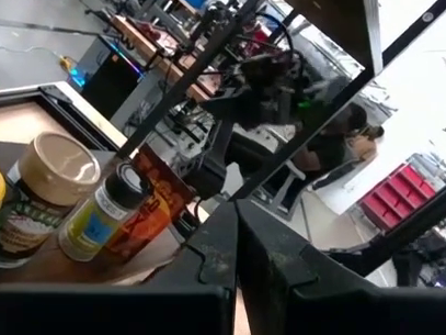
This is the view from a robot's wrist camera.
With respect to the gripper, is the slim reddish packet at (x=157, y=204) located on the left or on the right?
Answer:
From the hand's current position, the slim reddish packet at (x=157, y=204) is to the left.
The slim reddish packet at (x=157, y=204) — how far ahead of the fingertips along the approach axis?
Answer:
In the pointing direction, the distance still to close between the jaws and the slim reddish packet at (x=157, y=204) is 31.8 cm.
